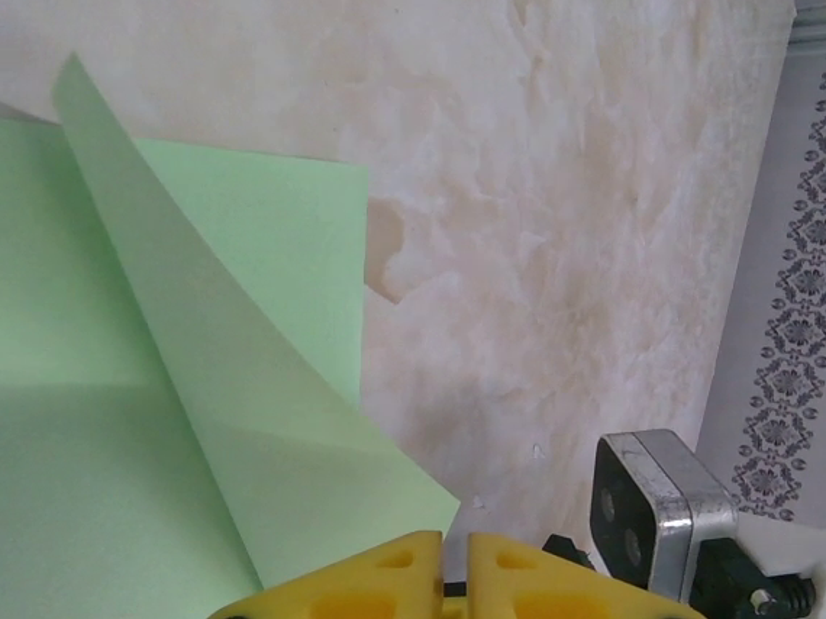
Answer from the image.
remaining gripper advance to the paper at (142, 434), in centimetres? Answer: The paper at (142, 434) is 2.5 centimetres ahead.
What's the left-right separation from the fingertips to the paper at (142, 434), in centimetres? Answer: Best guess: 6.3 centimetres left.
